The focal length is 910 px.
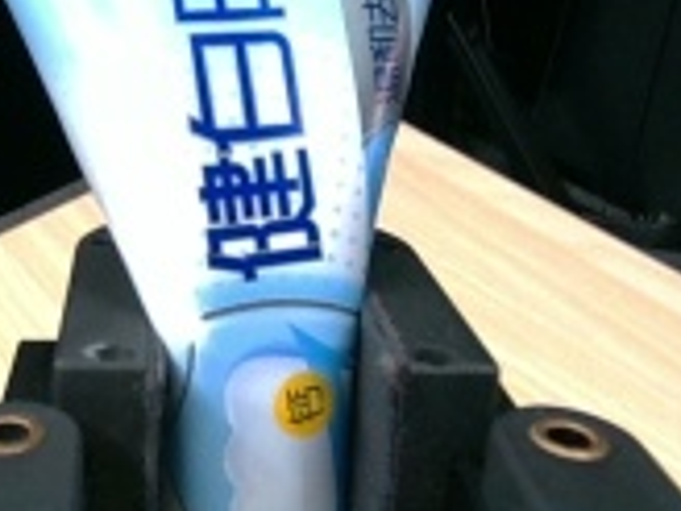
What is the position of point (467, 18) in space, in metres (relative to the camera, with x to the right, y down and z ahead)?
(0.172, -0.336, 1.333)

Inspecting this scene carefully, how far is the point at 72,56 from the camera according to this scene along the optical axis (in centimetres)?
7.7

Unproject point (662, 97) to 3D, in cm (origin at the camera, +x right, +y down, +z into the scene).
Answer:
(40.7, -20.7, 128.0)

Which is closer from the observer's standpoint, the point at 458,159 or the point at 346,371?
the point at 346,371

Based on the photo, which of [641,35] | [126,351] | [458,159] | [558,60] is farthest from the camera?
[558,60]

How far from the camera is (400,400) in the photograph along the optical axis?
77mm

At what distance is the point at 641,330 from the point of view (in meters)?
0.397

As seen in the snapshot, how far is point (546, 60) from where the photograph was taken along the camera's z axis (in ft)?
4.490

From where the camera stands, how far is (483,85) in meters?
1.325

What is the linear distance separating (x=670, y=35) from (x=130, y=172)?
125.8 cm

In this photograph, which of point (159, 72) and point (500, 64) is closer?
point (159, 72)

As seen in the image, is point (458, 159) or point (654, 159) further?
point (654, 159)

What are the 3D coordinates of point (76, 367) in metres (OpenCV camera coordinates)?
(-0.022, 0.009, 0.072)

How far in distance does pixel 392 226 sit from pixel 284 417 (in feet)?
1.194

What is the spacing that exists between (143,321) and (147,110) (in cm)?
1.9

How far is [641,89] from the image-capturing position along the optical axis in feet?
4.253

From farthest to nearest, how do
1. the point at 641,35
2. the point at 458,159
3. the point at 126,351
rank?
the point at 641,35, the point at 458,159, the point at 126,351

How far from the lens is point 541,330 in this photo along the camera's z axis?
0.395 m

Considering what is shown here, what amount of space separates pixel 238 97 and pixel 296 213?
12 mm

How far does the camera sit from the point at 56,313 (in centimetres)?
39.2

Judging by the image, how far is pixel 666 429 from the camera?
0.358m

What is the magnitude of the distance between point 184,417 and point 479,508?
0.026 m
